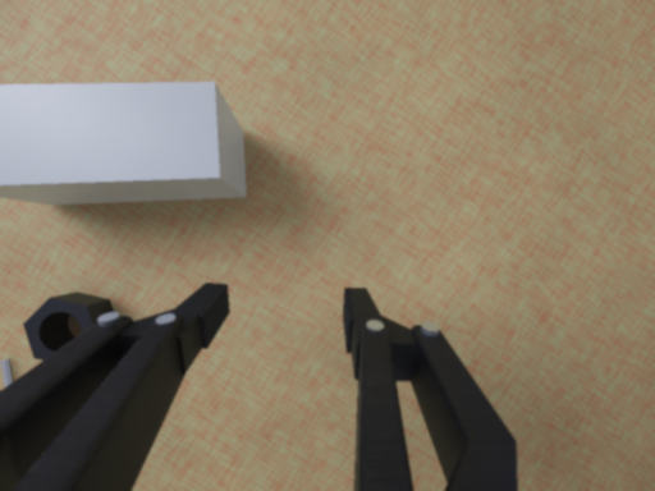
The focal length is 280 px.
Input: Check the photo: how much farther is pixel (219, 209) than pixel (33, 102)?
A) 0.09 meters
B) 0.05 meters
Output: B
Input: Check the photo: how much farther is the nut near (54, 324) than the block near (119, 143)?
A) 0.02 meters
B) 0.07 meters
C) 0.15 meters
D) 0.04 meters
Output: D
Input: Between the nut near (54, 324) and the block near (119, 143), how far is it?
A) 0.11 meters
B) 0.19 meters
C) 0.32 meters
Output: A
